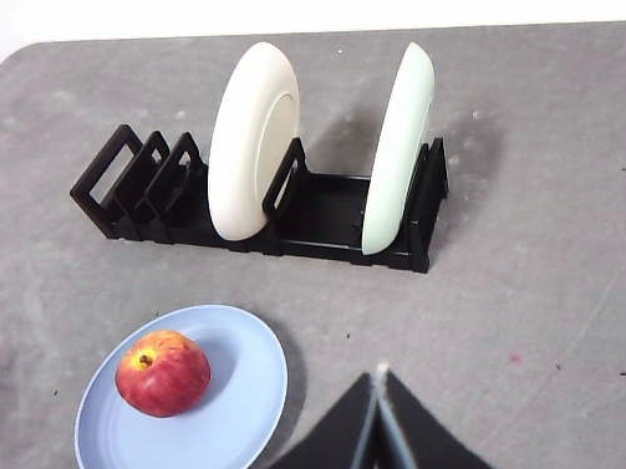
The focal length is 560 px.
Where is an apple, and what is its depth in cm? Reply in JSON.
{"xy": [163, 372], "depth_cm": 47.6}
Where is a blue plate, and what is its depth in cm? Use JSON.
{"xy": [197, 450], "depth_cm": 49.9}
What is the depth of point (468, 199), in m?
0.627
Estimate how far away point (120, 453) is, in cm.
50.2
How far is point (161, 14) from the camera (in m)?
0.929
